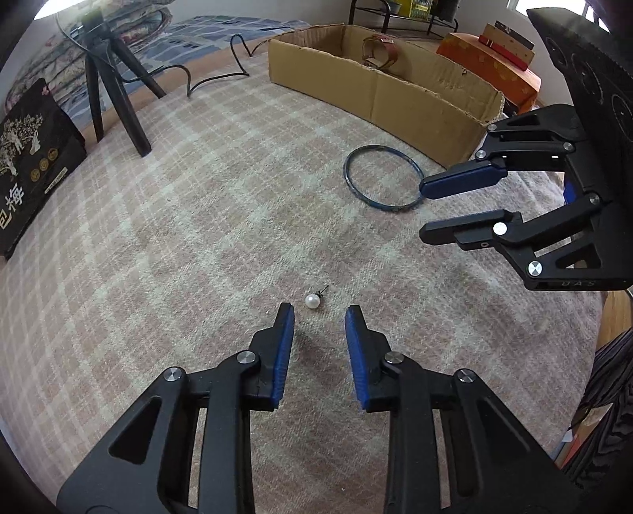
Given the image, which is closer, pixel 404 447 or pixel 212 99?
pixel 404 447

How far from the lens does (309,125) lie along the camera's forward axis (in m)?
0.212

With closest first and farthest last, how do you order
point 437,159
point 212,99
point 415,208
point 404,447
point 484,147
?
point 404,447 → point 484,147 → point 415,208 → point 437,159 → point 212,99

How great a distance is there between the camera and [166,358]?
0.119 m

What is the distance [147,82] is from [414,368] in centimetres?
39.5

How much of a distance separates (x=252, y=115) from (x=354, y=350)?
23.5 cm

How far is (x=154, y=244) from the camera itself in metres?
0.151

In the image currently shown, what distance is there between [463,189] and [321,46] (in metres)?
0.305

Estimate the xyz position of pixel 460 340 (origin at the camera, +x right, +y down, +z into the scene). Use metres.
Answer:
(0.097, 0.061, 0.136)

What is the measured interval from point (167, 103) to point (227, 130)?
13.7 cm

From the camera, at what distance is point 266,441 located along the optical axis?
0.104 m

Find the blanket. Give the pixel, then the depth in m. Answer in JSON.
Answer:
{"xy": [198, 237], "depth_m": 0.156}

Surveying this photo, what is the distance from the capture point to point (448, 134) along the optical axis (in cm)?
16.8

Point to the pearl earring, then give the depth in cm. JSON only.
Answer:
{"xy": [311, 301], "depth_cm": 13.9}

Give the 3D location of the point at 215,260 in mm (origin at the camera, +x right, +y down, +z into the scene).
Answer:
(-66, 7, 149)

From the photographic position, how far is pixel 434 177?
0.136 m

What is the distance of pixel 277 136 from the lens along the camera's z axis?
203 mm

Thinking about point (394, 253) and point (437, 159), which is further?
point (437, 159)

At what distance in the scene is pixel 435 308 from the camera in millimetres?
145
